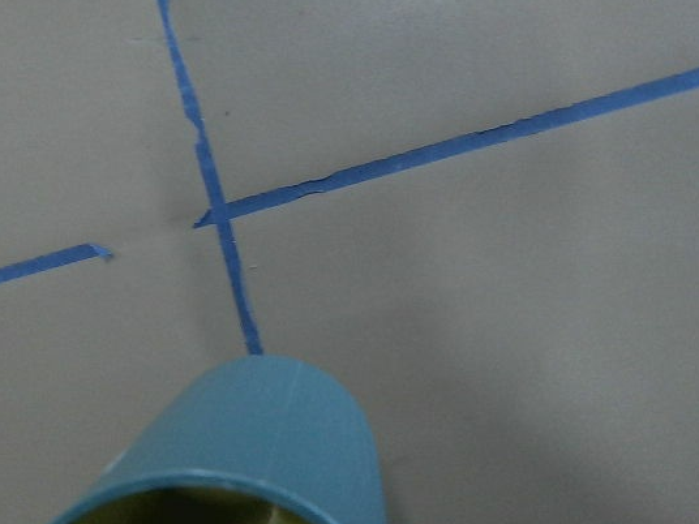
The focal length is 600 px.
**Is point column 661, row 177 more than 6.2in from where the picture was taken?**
yes

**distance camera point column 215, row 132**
Depth: 36.5cm.

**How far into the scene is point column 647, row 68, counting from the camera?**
It's roughly 32.9cm from the lens.

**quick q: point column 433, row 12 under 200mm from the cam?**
no

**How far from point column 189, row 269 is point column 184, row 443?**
That's roughly 23.2cm.

